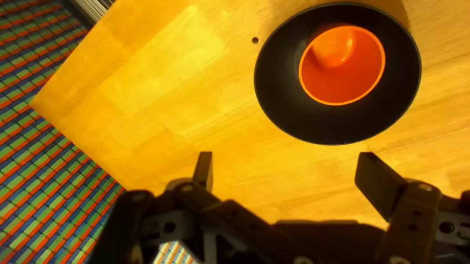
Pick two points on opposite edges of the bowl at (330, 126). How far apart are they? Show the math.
Real size ~ 16.6 cm
Edge pixels: (254, 73), (420, 73)
Apparent size = 420 - 254 = 166 px
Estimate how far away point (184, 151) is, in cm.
55.2
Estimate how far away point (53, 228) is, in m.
0.689
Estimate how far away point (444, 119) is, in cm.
35.3
